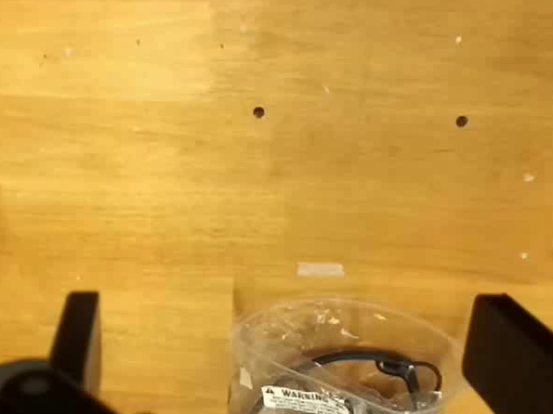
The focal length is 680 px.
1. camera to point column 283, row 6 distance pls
Roughly 543 millimetres.
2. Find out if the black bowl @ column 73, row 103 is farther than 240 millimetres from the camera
Not in view.
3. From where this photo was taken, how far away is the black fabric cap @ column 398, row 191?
No black fabric cap in this image.
